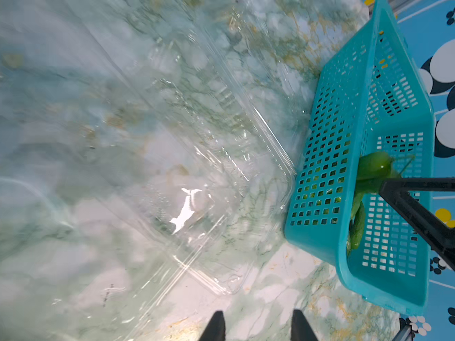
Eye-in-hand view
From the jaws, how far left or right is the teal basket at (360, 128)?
The sideways correction needed to align the end effector with the teal basket at (360, 128) is 4.3 inches to the right.
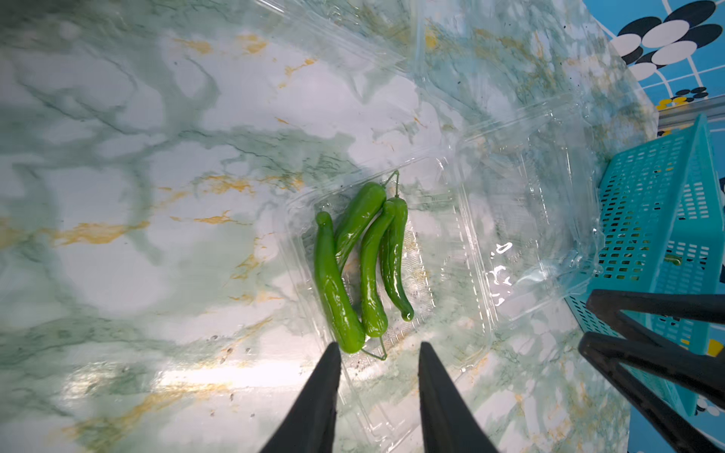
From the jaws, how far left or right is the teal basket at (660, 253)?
The sideways correction needed to align the end effector with the teal basket at (660, 253) is 12.7 inches to the right.
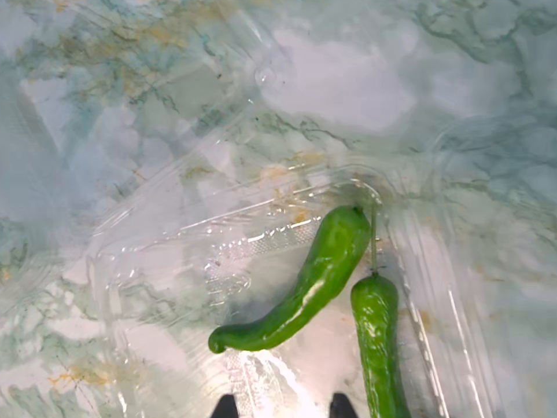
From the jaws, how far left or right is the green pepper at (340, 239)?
The sideways correction needed to align the end effector with the green pepper at (340, 239) is 1.2 inches to the right.
